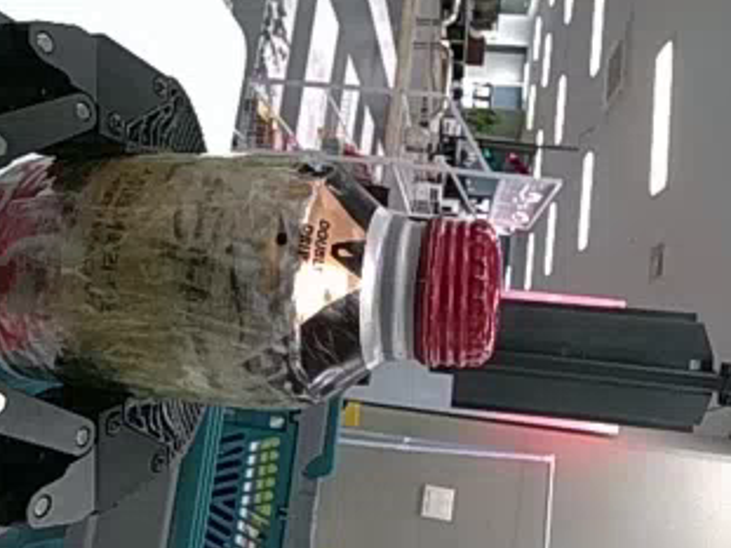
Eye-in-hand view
Question: From this vantage point, how far off is the spot at <240, 38>?
A) 0.43 metres B) 2.35 metres C) 1.34 metres D) 0.76 metres
Answer: D

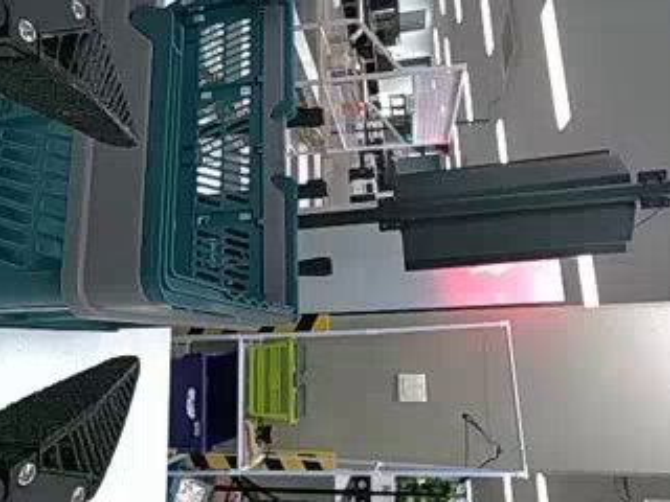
Question: From this vantage point, how far off is the spot at <405, 369>?
A) 2.11 metres B) 1.01 metres
Answer: A

